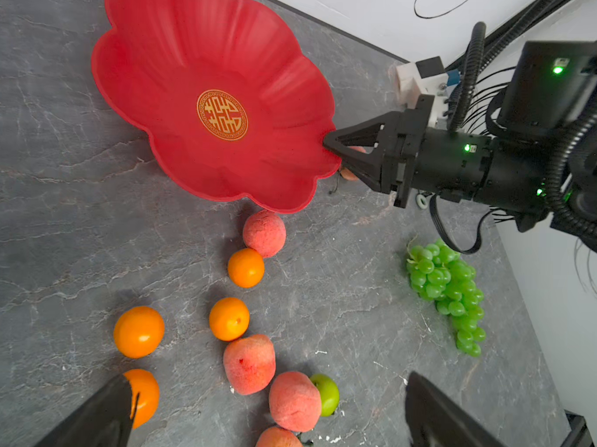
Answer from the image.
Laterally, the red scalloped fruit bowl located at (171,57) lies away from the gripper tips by 100 millimeters left.
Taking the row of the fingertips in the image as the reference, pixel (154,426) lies below it.
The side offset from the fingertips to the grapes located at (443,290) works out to 239 millimeters right.
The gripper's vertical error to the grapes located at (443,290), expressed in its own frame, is 176 millimeters down.
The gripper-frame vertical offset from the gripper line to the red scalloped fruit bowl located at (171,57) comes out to 90 millimeters up.
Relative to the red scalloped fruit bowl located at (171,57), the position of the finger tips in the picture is lower.
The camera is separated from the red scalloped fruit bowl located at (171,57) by 301 millimeters.
